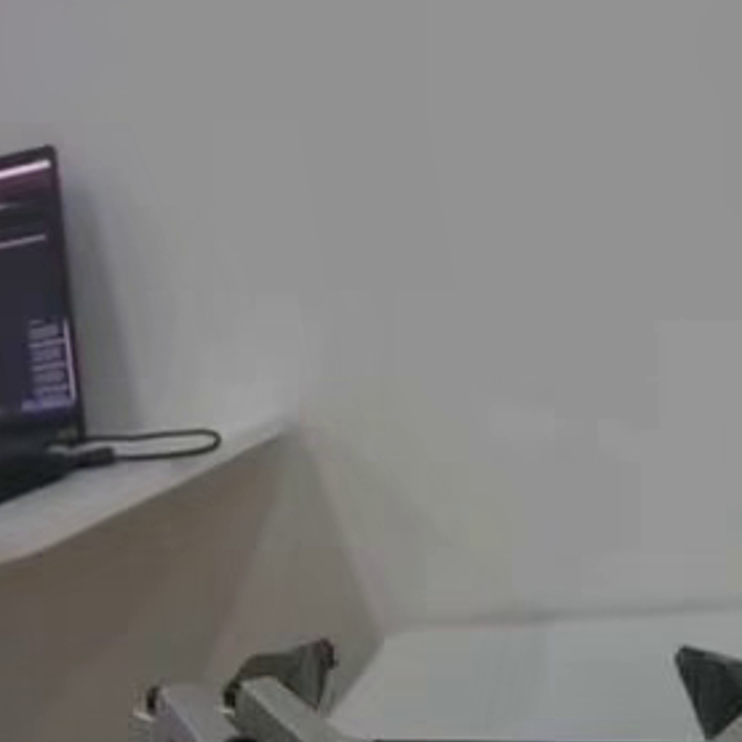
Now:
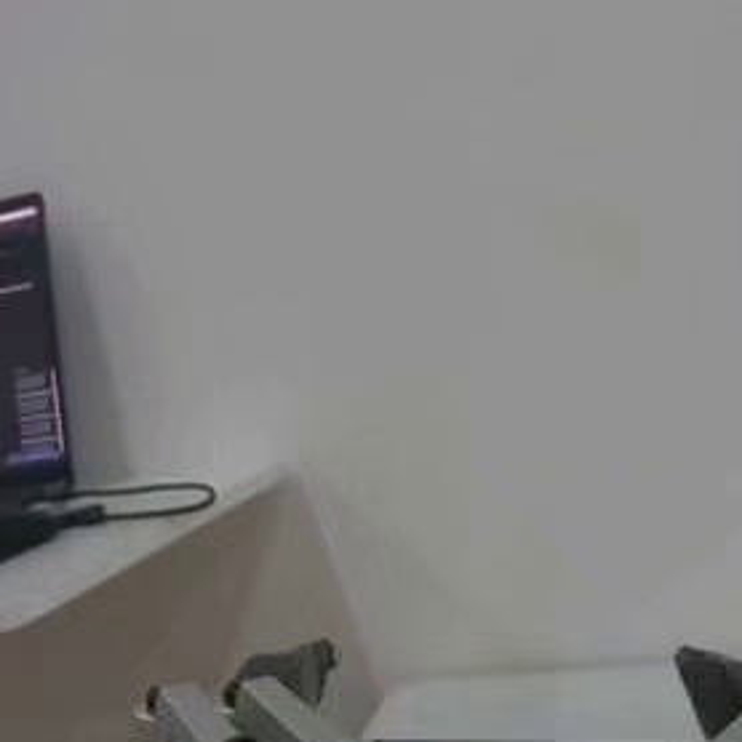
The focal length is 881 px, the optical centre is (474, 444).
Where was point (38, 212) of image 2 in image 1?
[52, 164]
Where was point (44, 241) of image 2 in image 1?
[57, 193]
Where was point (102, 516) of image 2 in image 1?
[112, 457]
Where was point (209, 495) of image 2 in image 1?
[214, 440]
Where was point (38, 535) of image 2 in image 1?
[51, 473]
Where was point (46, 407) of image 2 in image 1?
[59, 356]
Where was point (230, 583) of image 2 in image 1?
[236, 531]
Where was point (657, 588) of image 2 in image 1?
[651, 542]
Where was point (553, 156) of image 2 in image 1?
[557, 114]
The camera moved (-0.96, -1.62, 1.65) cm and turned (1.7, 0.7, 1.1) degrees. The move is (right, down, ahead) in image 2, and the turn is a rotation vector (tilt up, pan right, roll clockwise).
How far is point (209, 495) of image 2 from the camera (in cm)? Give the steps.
Same point in image 1: (214, 440)
Lens distortion: small
With the camera's turn undone = (214, 440) rotated by (-1.7, -0.7, -1.1) degrees = (202, 471)
Shift in y = 471 − 495 = -24 px
Pixels from centre = 471 − 444 = 27 px
Depth = (focal length × move down − pixels from centre × move ahead) ÷ shift = (881 × (-1.62) − 27 × 1.65) ÷ (-24) = (-1427.22 − 44.55) ÷ (-24) = -1471.77 ÷ (-24) = 61.3 cm
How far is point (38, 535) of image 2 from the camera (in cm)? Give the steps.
Same point in image 1: (51, 473)
Lens distortion: small
With the camera's turn undone = (51, 473) rotated by (-1.7, -0.7, -1.1) degrees = (38, 508)
Shift in y = 508 − 535 = -27 px
Pixels from centre = 508 − 444 = 64 px
Depth = (focal length × move down − pixels from centre × move ahead) ÷ shift = (881 × (-1.62) − 64 × 1.65) ÷ (-27) = (-1427.22 − 105.6) ÷ (-27) = -1532.82 ÷ (-27) = 56.8 cm
